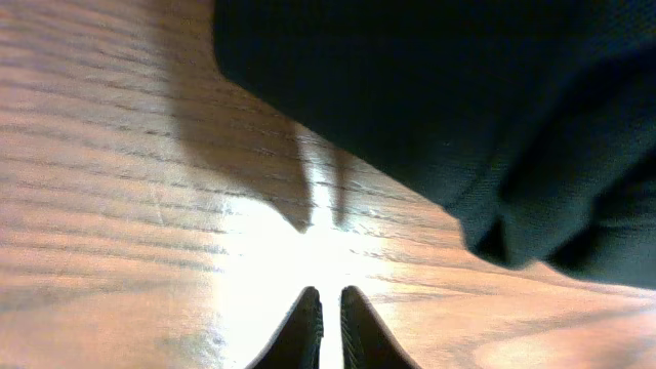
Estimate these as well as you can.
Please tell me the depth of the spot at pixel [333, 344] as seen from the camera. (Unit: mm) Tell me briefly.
The z-distance from the camera to the spot at pixel [333, 344] is 136 mm.

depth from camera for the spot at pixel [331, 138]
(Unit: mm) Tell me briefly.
The spot at pixel [331, 138] is at a depth of 91 mm.

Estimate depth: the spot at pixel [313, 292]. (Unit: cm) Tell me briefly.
The distance from the camera to the spot at pixel [313, 292] is 9.5 cm.

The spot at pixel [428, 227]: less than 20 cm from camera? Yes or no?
yes

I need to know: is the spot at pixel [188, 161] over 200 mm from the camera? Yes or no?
no

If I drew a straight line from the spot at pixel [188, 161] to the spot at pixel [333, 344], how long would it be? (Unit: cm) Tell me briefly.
Straight-line distance, the spot at pixel [188, 161] to the spot at pixel [333, 344]: 9.4 cm.

